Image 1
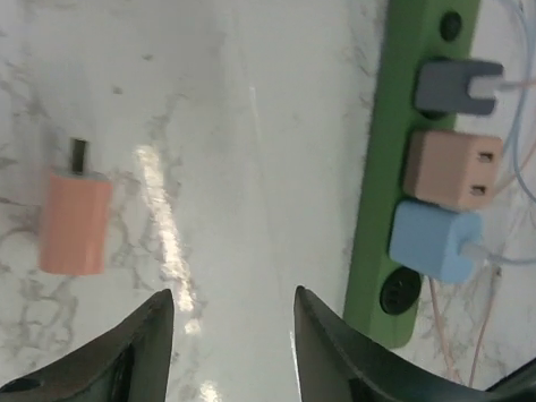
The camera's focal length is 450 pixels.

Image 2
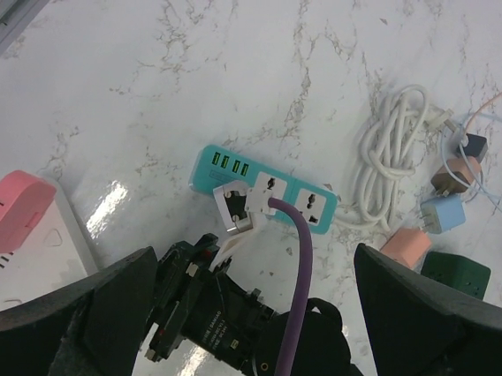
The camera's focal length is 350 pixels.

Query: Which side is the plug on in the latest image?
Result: left
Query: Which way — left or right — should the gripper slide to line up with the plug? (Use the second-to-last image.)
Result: right
